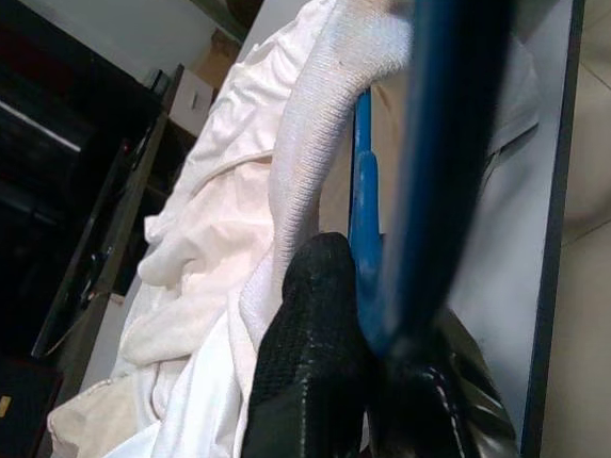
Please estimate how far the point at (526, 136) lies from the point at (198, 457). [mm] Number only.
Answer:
277
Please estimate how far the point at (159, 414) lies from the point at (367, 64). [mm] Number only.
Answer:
382
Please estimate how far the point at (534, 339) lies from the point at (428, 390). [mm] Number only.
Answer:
187
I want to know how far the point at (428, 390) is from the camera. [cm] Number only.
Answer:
6.2
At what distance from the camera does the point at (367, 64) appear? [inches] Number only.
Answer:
3.6
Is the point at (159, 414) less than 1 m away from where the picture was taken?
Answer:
Yes.
